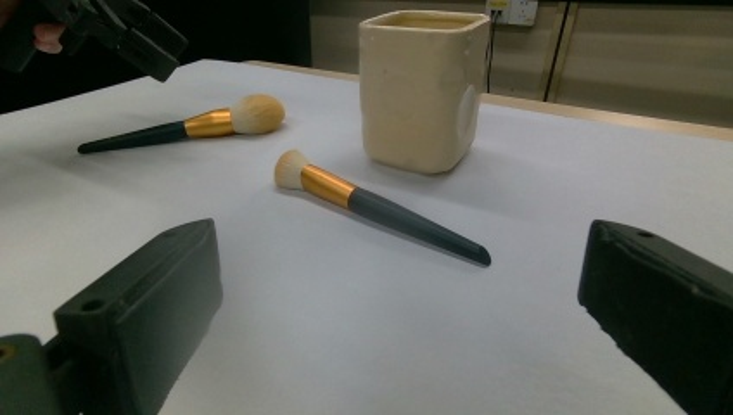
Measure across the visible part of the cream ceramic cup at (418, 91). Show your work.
Physical span ≈ 9.7 cm
Edge pixels: (360, 91), (483, 91)
Span in pixels = 483 - 360 = 123 px
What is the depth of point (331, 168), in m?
0.317
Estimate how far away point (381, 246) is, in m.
0.231
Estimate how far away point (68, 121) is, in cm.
43.2
